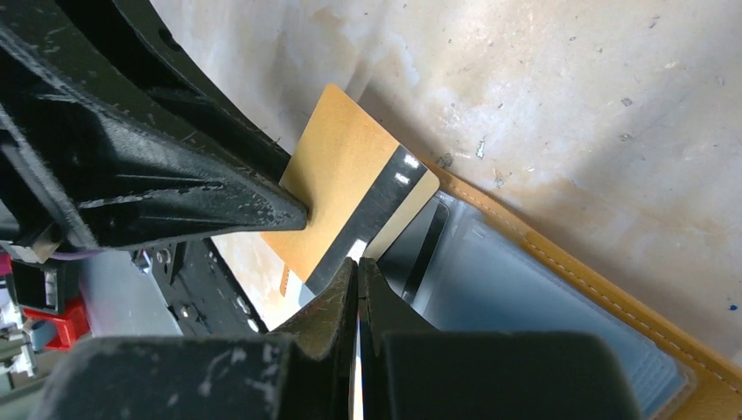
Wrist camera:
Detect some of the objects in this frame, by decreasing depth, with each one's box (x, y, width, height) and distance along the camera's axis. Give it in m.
red plastic object: [23, 297, 67, 54]; 0.669 m
brown leather wallet: [428, 164, 314, 255]; 0.088 m

